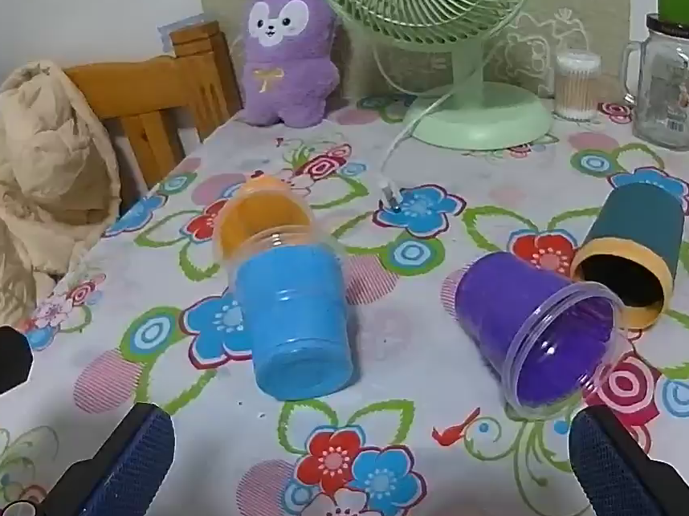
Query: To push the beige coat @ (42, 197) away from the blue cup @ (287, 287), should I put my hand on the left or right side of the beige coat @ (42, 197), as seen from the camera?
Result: Right
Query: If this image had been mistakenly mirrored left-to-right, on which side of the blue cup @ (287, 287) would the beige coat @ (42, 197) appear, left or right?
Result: Right
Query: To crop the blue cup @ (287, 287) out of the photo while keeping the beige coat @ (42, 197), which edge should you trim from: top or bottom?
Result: Bottom
